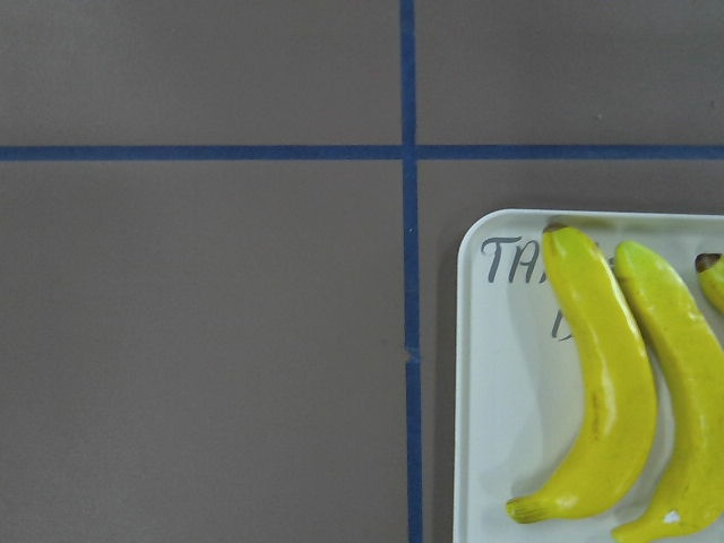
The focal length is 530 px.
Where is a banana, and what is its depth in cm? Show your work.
Pixel: (602, 466)
Edge pixels: (574, 517), (607, 264)
Apparent span = √((607 − 574)² + (517 − 264)²) = 255 px
True span ≈ 15.9 cm
Depth = focal length × true span ÷ apparent span = 530 × 15.9 ÷ 255 = 33.0 cm
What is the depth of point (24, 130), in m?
0.34
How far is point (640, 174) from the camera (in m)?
0.35
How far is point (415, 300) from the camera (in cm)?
35.0
